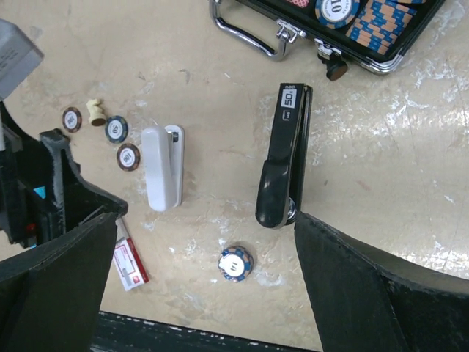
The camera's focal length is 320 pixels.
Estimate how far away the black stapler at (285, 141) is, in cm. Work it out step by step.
Physical size ~ 14.0 cm
Opposite edges: (275, 227), (293, 84)
Apparent size = sqrt((293 - 275)**2 + (227 - 84)**2) = 144 px
Distance = focal length * physical size / apparent size = 320 * 14.0 / 144 = 31.1 cm
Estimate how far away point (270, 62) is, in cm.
35.3
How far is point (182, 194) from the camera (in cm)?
41.9
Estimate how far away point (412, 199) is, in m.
0.305
